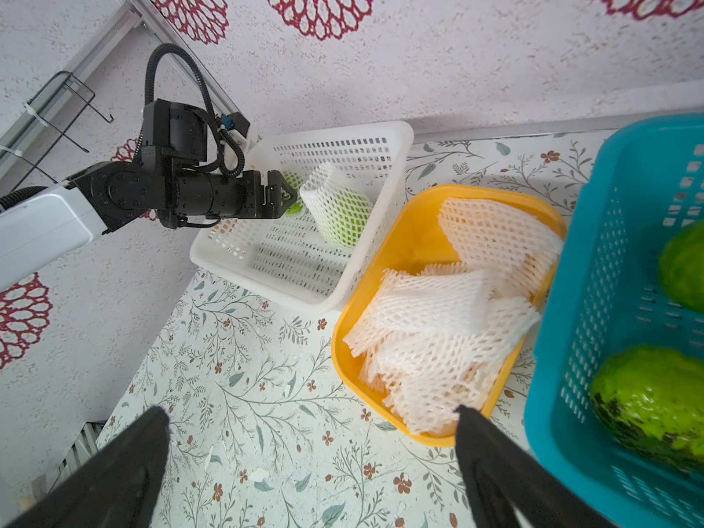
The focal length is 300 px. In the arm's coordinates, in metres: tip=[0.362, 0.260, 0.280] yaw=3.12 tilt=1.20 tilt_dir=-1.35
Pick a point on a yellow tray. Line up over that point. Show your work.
Yellow tray: pixel (414, 246)
Where the gripper would land: (469, 481)
Error right in the picture: about 0.009 m, ignoring height (the point only appears left of the landing spot because of the viewpoint)
Error up in the picture: about 0.236 m
Picture right, in the arm's axes = (cos(yaw), sin(yaw)) = (cos(3.12), sin(3.12)) = (-1.000, 0.022)
Picture up, in the arm's axes = (-sin(yaw), cos(yaw)) = (-0.022, -1.000)
Move = error right * picture right + error up * picture up = 0.009 * (-1.000, 0.022) + 0.236 * (-0.022, -1.000) = (-0.014, -0.236) m
Goal = tip + move = (0.362, 0.260) + (-0.014, -0.236) = (0.348, 0.024) m
Distance to move = sqrt((-0.014)^2 + (-0.236)^2) = 0.236 m
Lined up before the move (within 0.02 m)? 0.236 >= 0.02, so no
